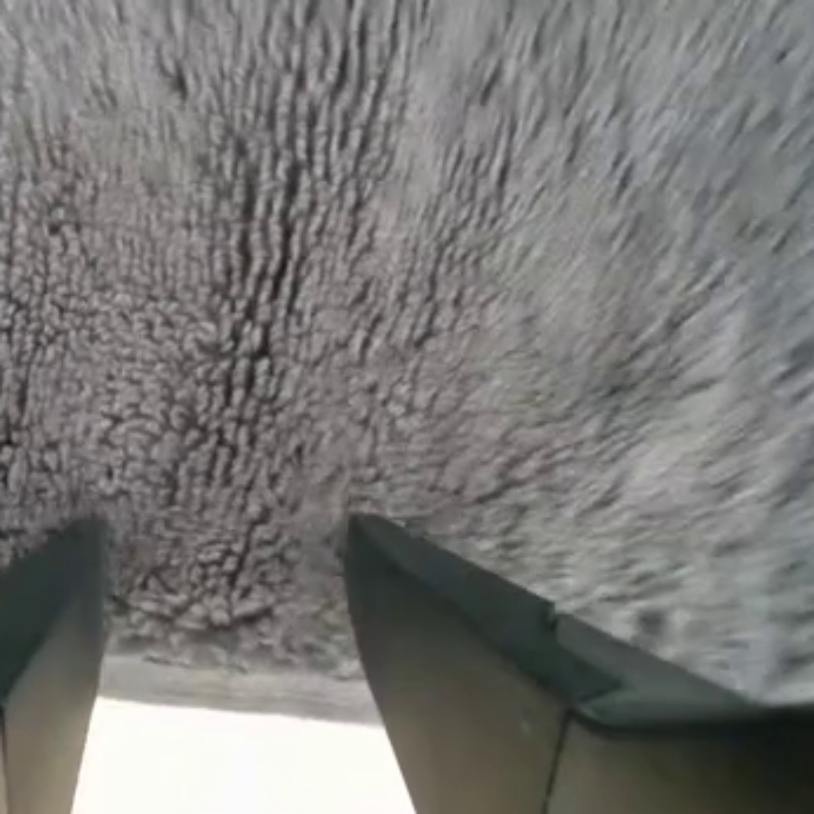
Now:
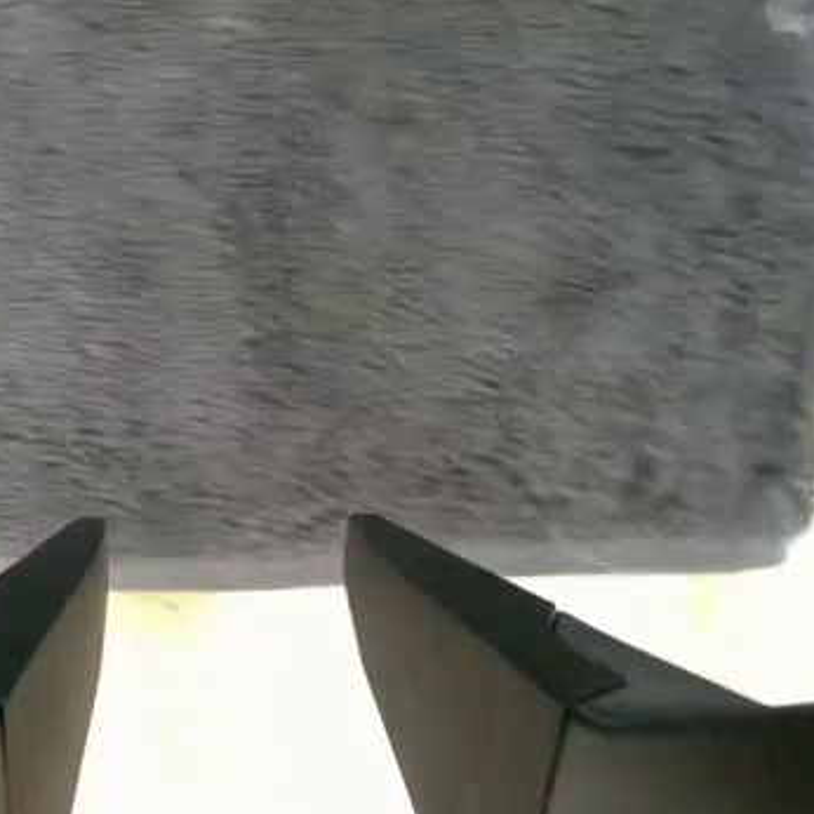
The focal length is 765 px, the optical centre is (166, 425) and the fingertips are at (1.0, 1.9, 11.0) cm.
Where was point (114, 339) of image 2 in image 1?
[5, 291]
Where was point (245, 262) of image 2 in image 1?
[231, 227]
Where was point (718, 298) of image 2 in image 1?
[794, 435]
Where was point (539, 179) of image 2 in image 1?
[639, 231]
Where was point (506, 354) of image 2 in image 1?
[533, 446]
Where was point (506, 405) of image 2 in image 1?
[517, 516]
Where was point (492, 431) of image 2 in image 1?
[491, 546]
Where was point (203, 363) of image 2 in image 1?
[132, 362]
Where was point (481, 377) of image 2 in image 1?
[494, 470]
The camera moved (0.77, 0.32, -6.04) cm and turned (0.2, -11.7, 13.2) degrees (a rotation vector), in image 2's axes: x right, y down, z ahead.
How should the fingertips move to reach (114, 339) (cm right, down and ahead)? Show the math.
Match in image 1: (5, 291)
Lens distortion: small
Without the rotation = (5, 291) rotated by (-0.2, 11.7, -13.2) degrees = (137, 319)
Parallax in x = 137 − 114 = 23 px
Pixels from centre = 137 − 166 = -29 px
Depth = (focal length × move right − pixels from centre × move ahead) / parallax = (765 × 0.77 − (-29) × (-6.04)) / 23 = (589.05 − 175.16) / 23 = 413.89 / 23 = 18.0 cm
Right of the camera = (x − centre x) × depth / focal length = (114 − 166) × 18.0 / 765 = -1.2 cm
Down from the camera = (y − centre y) × depth / focal length = (339 − 425) × 18.0 / 765 = -2.0 cm
Offset = (right, down, depth) − fingertips = (-1.2, -2.0, 18.0) − (1.0, 1.9, 11.0) = (-2.2, -3.9, 7.0) cm
Would closing now pinch that exact spot? no
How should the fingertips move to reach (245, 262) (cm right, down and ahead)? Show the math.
Match in image 1: (231, 227)
Lens distortion: small
Without the rotation = (231, 227) rotated by (-0.2, 11.7, -13.2) degrees = (343, 195)
Parallax in x = 343 − 245 = 98 px
Pixels from centre = 343 − 166 = 177 px
Depth = (focal length × move right − pixels from centre × move ahead) / parallax = (765 × 0.77 − 177 × (-6.04)) / 98 = (589.05 − (-1069.08)) / 98 = 1658.13 / 98 = 16.9 cm
Right of the camera = (x − centre x) × depth / focal length = (245 − 166) × 16.9 / 765 = 1.7 cm
Down from the camera = (y − centre y) × depth / focal length = (262 − 425) × 16.9 / 765 = -3.6 cm
Offset = (right, down, depth) − fingertips = (1.7, -3.6, 16.9) − (1.0, 1.9, 11.0) = (0.7, -5.5, 5.9) cm
Would closing now pinch that exact spot? no
